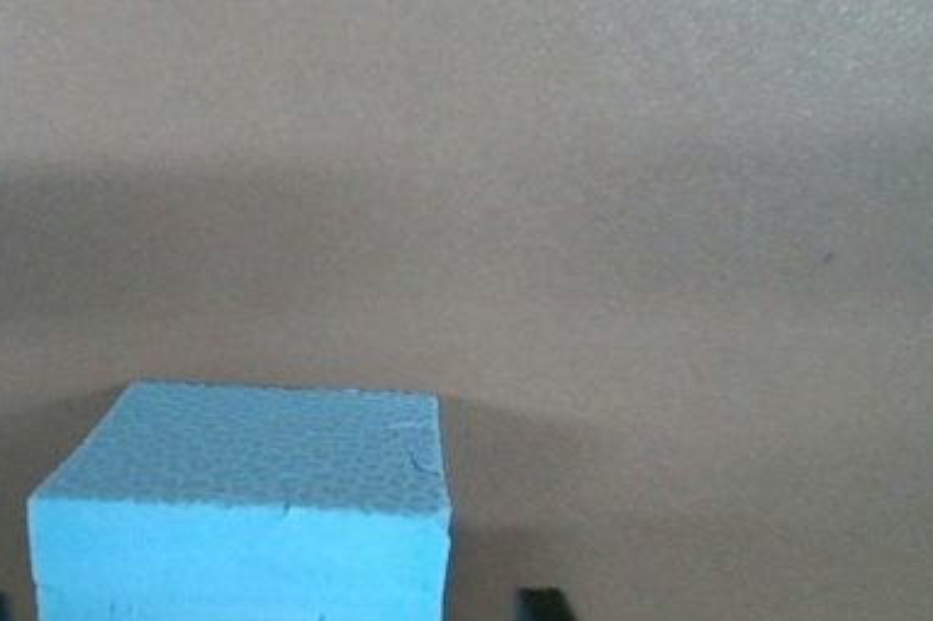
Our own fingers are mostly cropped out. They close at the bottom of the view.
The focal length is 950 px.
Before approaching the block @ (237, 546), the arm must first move 0.001 m to the left and 0.030 m up.
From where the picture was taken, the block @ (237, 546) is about 0.122 m away.
